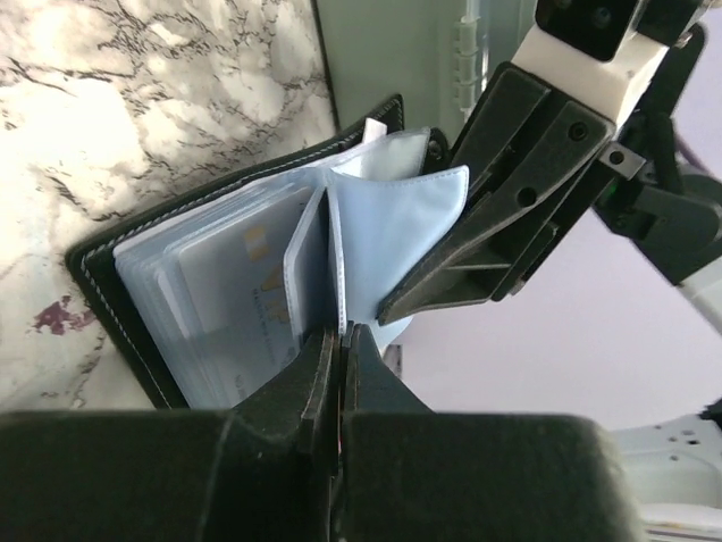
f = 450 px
Prompt: Let me know the depth of the spot at (500, 440). Use millimeters.
Response: 33 mm.

Prompt: Tell me how far it is between the spot at (500, 440) and the pale credit card at (242, 300). Use millimeters.
Response: 130 mm.

Prompt: Let me check the distance from the spot at (500, 380) to the spot at (11, 283). Use millimeters.
Response: 721 mm.

Prompt: Find the depth of the pale credit card at (242, 300). Use millimeters.
Response: 152 mm.

Prompt: From the camera, how far is the spot at (500, 380) (millimeters)?
Response: 731 mm.

Prompt: please estimate depth for the spot at (621, 342)
Use millimeters.
Response: 674 mm.

Prompt: The spot at (626, 345) is less than 1000 mm from camera, true? Reply YES or NO.
Response: YES.

Prompt: How far is the spot at (137, 103) from where the picture was taken (millimeters)?
Response: 150 mm.

